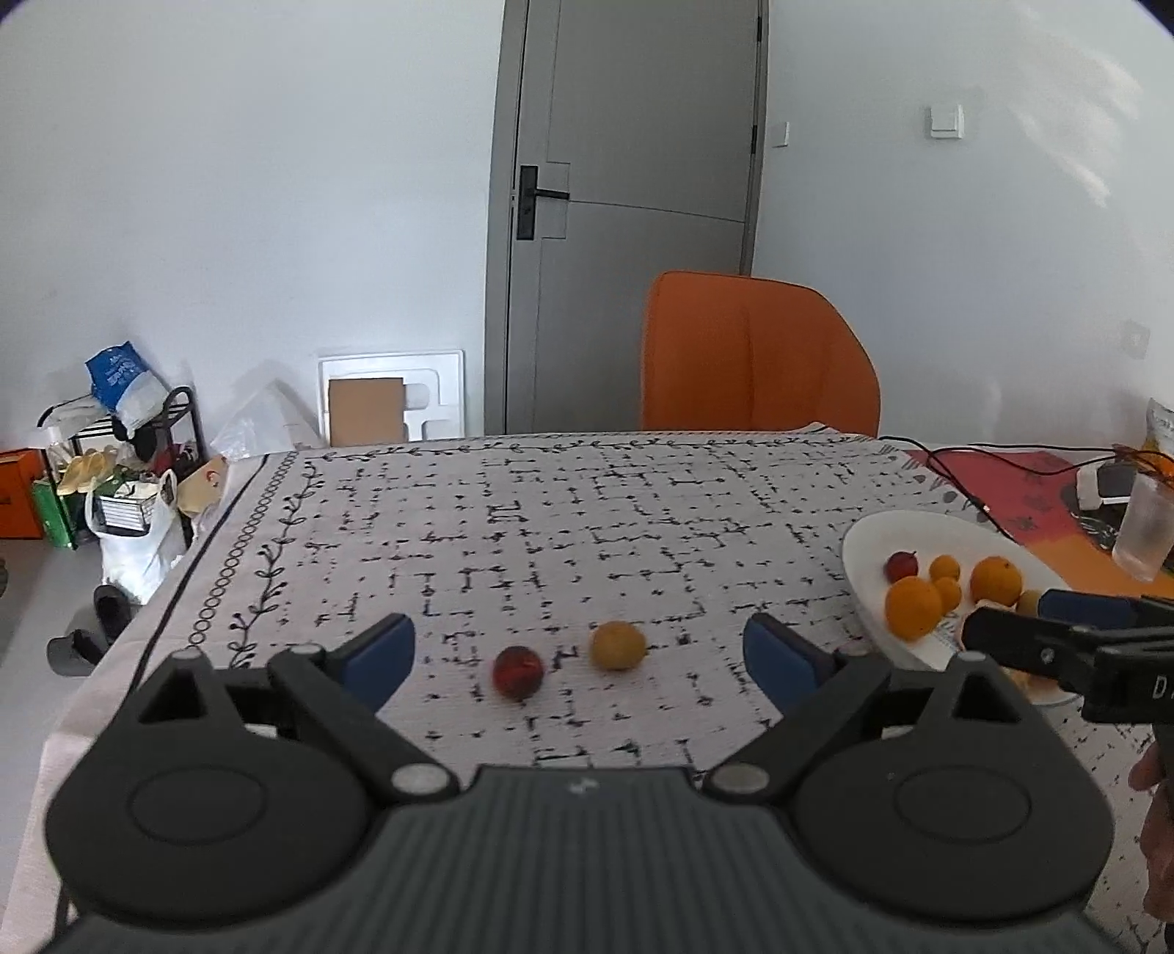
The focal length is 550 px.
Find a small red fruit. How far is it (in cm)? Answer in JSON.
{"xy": [518, 670], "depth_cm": 24.2}
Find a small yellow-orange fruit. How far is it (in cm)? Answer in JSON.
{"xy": [618, 646], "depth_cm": 26.1}
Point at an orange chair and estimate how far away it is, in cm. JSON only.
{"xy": [756, 353], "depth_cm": 86.1}
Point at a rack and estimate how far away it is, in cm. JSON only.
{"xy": [118, 456], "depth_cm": 130.6}
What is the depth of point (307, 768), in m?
0.056
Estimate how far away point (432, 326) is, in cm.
159.2
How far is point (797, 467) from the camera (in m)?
0.501
